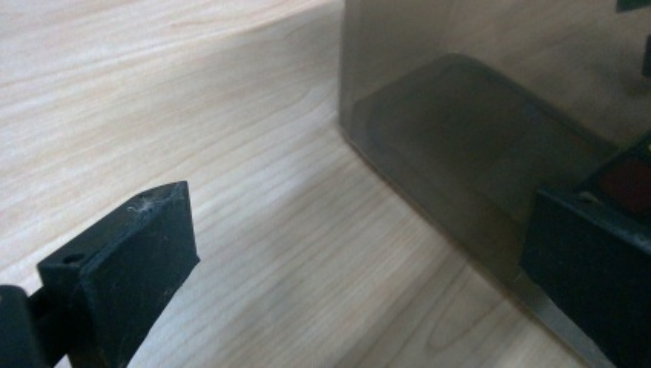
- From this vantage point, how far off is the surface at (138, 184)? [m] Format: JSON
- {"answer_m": 0.145}
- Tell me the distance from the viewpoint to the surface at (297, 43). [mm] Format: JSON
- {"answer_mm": 213}
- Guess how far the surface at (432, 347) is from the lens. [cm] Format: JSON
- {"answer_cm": 12.1}
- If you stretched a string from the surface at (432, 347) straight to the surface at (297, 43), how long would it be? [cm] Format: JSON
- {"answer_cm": 18.5}
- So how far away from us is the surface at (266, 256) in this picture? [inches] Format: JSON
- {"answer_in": 5.2}
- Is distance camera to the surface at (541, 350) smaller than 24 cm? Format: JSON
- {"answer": true}
